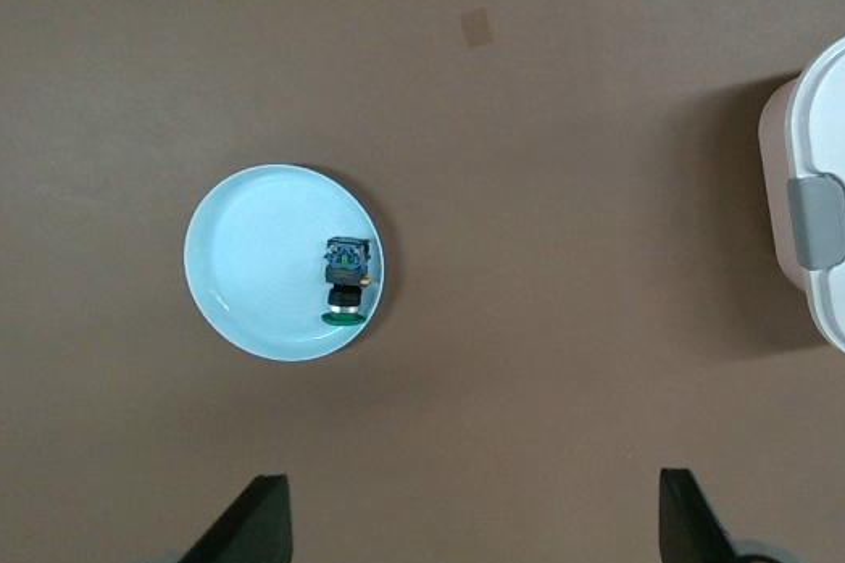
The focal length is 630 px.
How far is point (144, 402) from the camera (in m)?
0.612
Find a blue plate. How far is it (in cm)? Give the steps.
Location: (257, 257)
Endpoints: (184, 262), (382, 262)
Size in the image = 382 - 184 = 198 px
Physical size ≈ 18.1 cm
Depth = focal length × physical size / size in the image = 630 × 18.1 / 198 = 57.6 cm
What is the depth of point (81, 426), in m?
0.617
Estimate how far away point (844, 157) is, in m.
0.412
